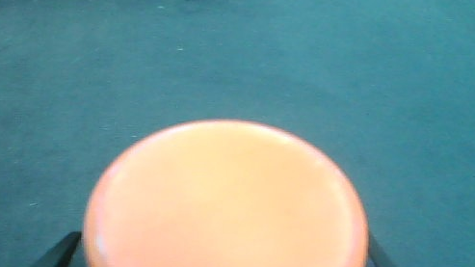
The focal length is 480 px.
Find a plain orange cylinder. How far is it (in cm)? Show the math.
Location: (225, 230)
Endpoints: (86, 248), (366, 248)
Size in pixels = 366 - 86 = 280 px
Physical size ~ 4.6 cm
Distance from the camera = focal length * physical size / size in pixels = 480 * 4.6 / 280 = 7.9 cm
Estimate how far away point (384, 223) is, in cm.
47.7
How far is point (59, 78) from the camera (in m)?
0.618
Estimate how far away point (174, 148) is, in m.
0.093
